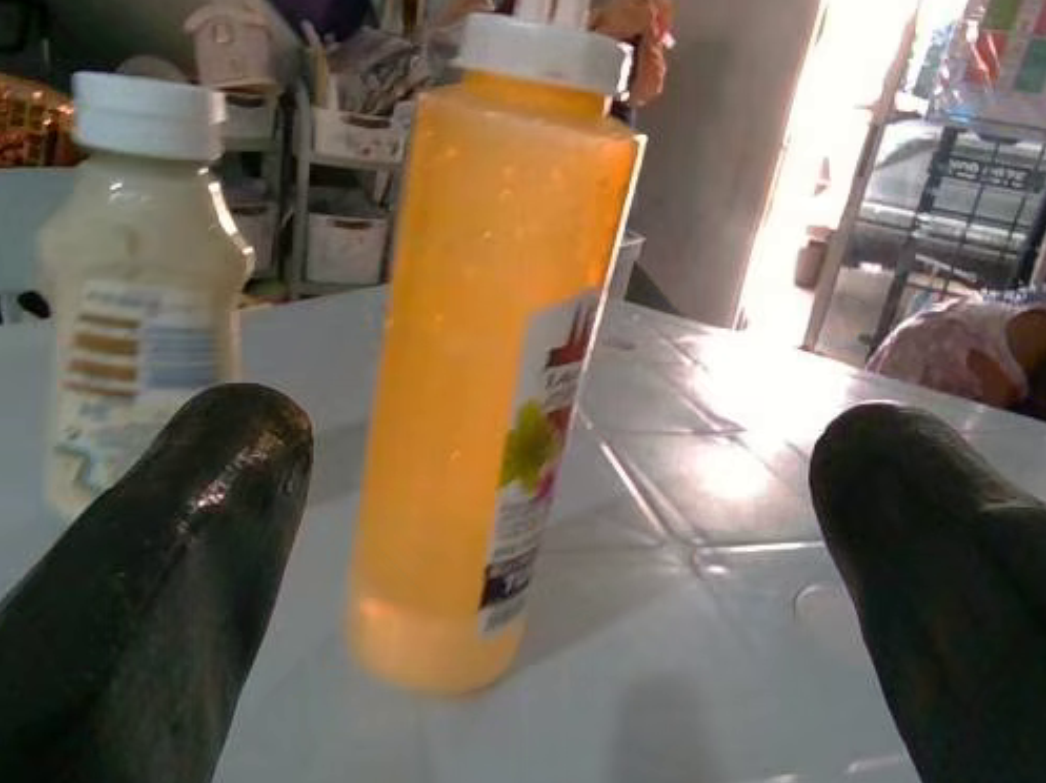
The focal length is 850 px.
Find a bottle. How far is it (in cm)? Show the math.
Location: (489, 344)
Opposite edges: (417, 690), (550, 23)
Span in pixels = √((550 - 417)² + (690 - 23)²) = 680 px
Actual span ≈ 16.6 cm
Depth = focal length × actual span / span in pixels = 850 × 16.6 / 680 = 20.8 cm
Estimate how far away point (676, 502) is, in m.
0.371
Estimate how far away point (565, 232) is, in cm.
18.4
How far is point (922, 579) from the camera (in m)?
0.080
